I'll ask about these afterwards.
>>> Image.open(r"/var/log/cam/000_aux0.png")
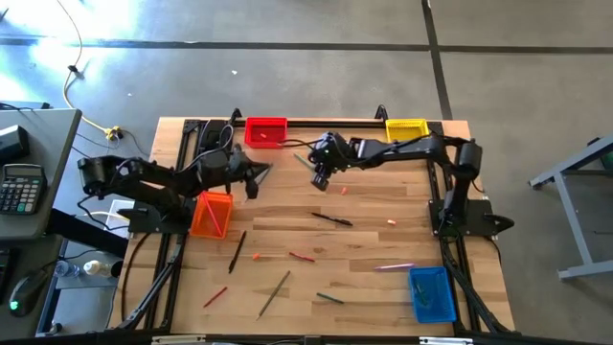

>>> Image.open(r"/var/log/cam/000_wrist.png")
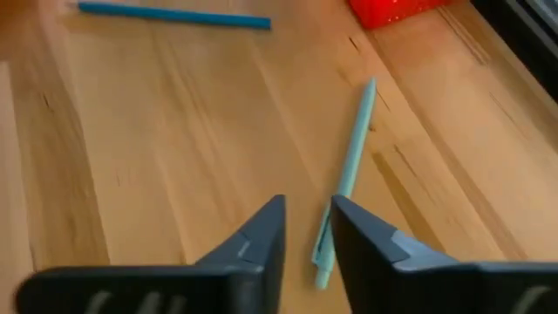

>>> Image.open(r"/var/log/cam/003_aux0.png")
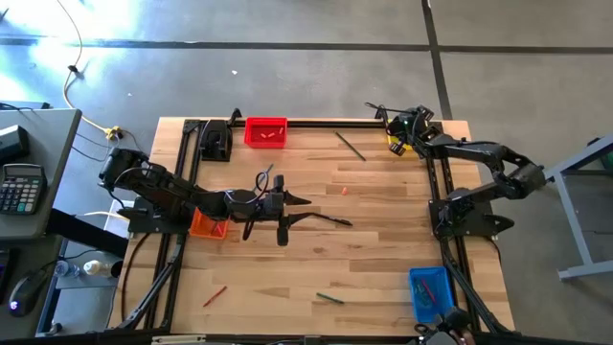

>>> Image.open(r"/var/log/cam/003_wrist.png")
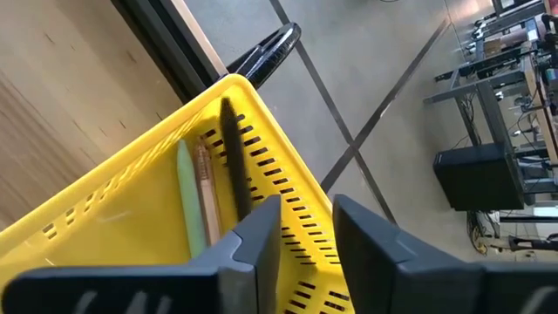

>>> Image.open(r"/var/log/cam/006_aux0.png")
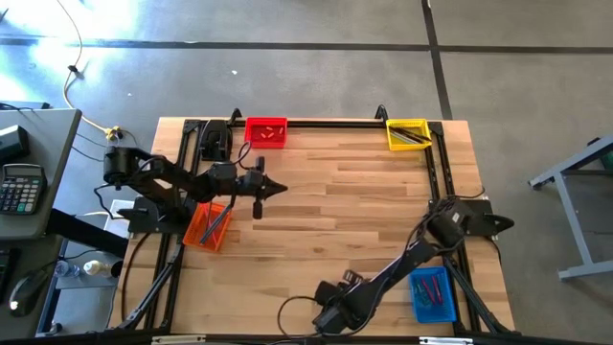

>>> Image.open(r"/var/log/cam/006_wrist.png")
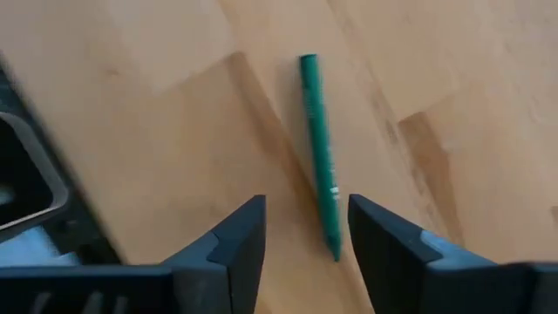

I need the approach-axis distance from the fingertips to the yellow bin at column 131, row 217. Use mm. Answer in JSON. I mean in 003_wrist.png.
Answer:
{"result_mm": 26}
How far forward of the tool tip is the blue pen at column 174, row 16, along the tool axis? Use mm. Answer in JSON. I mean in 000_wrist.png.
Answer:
{"result_mm": 153}
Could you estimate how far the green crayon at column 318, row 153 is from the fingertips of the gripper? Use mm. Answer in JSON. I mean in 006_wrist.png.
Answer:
{"result_mm": 22}
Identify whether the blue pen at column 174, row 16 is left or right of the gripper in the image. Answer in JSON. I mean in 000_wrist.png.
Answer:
{"result": "left"}
